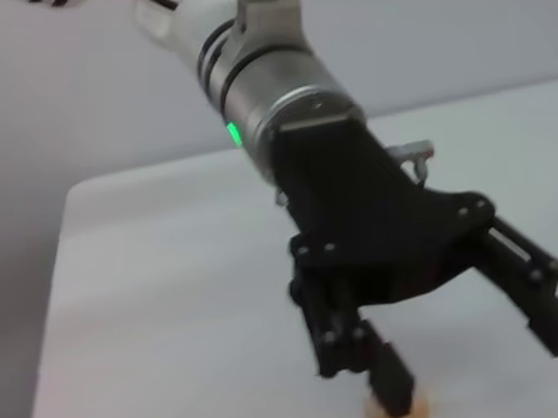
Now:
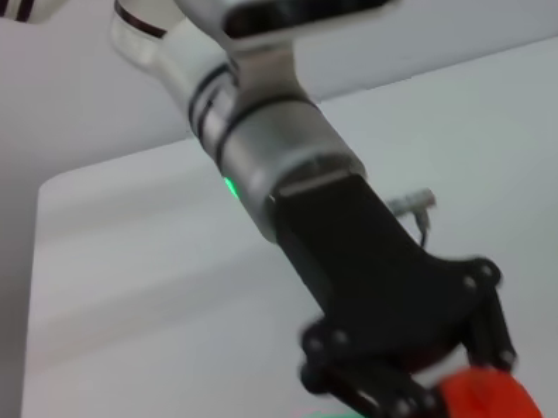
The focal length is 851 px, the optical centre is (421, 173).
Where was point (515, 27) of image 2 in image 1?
[557, 59]
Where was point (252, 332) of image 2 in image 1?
[271, 359]
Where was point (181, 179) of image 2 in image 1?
[209, 193]
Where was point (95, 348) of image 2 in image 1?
[109, 363]
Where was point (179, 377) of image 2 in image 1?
[193, 402]
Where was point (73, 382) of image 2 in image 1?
[85, 398]
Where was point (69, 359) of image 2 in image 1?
[83, 373]
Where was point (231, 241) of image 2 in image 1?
[256, 261]
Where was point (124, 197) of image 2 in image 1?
[151, 208]
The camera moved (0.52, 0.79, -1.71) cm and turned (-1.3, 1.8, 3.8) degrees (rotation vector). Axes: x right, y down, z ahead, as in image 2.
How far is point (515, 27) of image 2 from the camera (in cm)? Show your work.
Same point in image 1: (557, 59)
Lens distortion: small
With the camera's turn undone = (557, 59) rotated by (1.3, -1.8, -3.8) degrees = (522, 32)
Shift in x = 522 - 515 = 7 px, too small to triangulate
Depth by eye ~ 96.2 cm
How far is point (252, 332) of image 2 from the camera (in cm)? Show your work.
Same point in image 1: (271, 359)
Lens distortion: small
With the camera's turn undone = (271, 359) rotated by (1.3, -1.8, -3.8) degrees = (256, 350)
Shift in y = 350 - 332 = 18 px
Pixels from centre = 350 - 173 = 177 px
Depth = (focal length * move down - pixels from centre * move ahead) / shift = (851 * 0.79 - 177 * (-1.71)) / 18 = (672.29 - (-302.67)) / 18 = 974.96 / 18 = 54.2 cm
